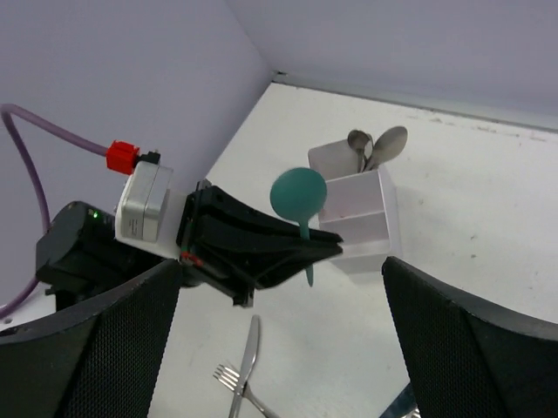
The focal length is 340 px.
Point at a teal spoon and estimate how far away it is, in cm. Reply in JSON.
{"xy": [299, 191], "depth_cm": 24.0}
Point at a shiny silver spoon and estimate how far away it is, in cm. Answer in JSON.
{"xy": [390, 144], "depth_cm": 39.0}
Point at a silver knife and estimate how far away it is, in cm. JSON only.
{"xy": [253, 344], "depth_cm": 54.3}
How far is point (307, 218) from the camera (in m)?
0.256
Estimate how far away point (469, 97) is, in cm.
55.0
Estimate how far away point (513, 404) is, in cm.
6.6
